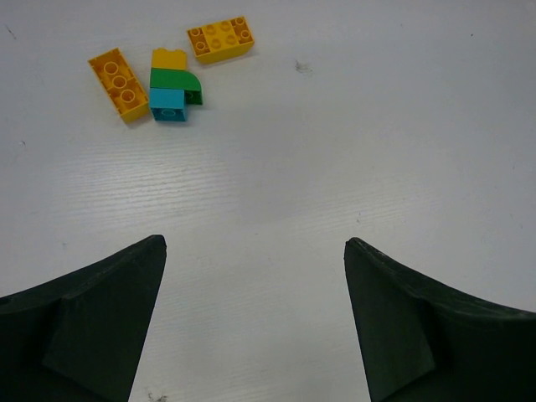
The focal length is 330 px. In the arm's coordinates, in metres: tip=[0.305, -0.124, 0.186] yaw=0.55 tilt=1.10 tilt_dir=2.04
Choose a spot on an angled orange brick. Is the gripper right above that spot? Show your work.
Angled orange brick: at (118, 82)
Where the gripper would land: (230, 261)
Error right in the picture ≈ -0.112 m
Error up in the picture ≈ 0.166 m
Picture right, in the arm's axes = (cos(yaw), sin(yaw)) = (cos(0.55), sin(0.55)) = (0.853, 0.523)
Picture up, in the arm's axes = (-sin(yaw), cos(yaw)) = (-0.523, 0.853)
Move = error right × picture right + error up × picture up = -0.112 × (0.853, 0.523) + 0.166 × (-0.523, 0.853) = (-0.182, 0.083) m
Target = tip + move = (0.305, -0.124) + (-0.182, 0.083) = (0.123, -0.041) m
Length of the move = √((-0.182)² + 0.083²) = 0.200 m
Lined up (within 0.02 m)? 0.200 ≥ 0.02, so no
